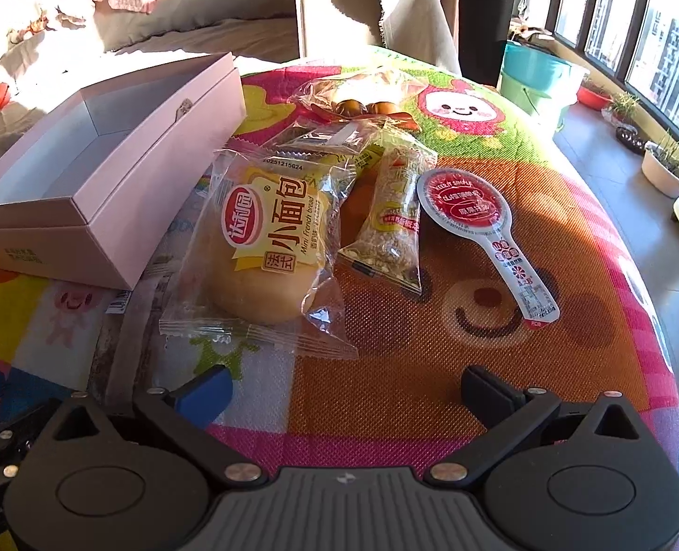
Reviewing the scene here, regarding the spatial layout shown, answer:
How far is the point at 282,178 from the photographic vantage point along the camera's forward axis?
0.150 metres

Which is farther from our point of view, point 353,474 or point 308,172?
point 308,172

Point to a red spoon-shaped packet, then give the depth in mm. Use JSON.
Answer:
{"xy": [468, 205], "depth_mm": 197}

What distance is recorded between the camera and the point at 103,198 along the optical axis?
13.5cm

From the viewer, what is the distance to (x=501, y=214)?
196mm

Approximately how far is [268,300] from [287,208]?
4.8 centimetres

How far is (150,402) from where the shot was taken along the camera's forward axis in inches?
2.95

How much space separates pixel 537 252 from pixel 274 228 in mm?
185

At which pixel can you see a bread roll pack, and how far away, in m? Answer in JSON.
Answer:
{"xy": [266, 247], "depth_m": 0.141}

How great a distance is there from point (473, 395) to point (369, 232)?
0.364ft

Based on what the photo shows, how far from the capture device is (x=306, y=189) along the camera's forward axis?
0.151m

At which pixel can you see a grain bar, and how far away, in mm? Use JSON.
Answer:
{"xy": [393, 224], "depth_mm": 177}

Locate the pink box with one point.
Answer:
(154,177)

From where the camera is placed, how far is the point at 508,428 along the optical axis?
0.065 m

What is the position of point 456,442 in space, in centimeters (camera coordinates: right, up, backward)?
(5.9, -8.3, -12.0)

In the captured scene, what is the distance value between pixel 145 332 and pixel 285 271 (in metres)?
0.107

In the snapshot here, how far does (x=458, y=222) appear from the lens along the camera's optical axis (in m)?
0.187

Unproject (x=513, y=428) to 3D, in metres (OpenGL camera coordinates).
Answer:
(0.050, -0.044, -0.065)

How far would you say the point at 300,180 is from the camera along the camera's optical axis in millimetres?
152

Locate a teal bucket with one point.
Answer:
(533, 79)

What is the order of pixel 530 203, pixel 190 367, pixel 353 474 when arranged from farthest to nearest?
pixel 530 203 → pixel 190 367 → pixel 353 474
